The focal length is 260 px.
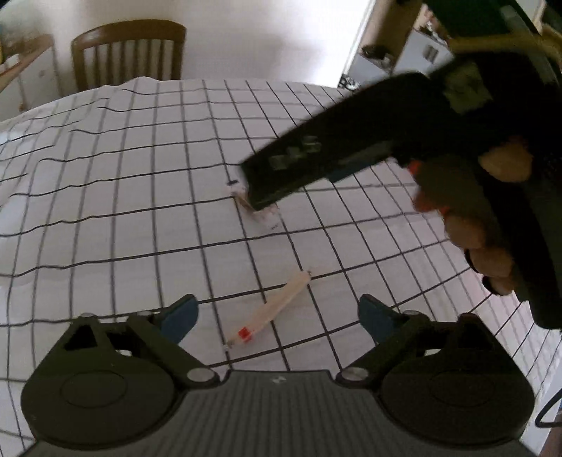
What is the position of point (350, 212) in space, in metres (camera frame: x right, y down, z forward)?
(0.076, -0.023, 0.267)

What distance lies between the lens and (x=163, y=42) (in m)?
0.644

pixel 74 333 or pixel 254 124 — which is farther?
pixel 254 124

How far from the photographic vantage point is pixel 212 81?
37.6 centimetres

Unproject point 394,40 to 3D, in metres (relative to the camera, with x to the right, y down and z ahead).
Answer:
(1.267, -2.114, 2.081)

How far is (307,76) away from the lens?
1065mm

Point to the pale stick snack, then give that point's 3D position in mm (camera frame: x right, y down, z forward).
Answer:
[270,309], at (-5, 53, 181)

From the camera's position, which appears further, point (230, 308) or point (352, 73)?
point (352, 73)

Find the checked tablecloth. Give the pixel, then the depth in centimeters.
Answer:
(141, 197), 21.7 centimeters

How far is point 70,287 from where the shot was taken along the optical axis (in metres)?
0.154

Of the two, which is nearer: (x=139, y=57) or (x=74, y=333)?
(x=74, y=333)

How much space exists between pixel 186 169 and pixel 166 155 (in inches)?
1.34

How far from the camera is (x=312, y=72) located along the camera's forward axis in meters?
1.053

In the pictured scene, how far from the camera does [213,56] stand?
0.844 metres

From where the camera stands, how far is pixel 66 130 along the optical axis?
9.56 inches

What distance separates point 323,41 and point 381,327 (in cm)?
122.1

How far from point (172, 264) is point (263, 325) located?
0.082 metres

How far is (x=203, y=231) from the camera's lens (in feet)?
0.700

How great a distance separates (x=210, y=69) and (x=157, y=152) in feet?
2.859
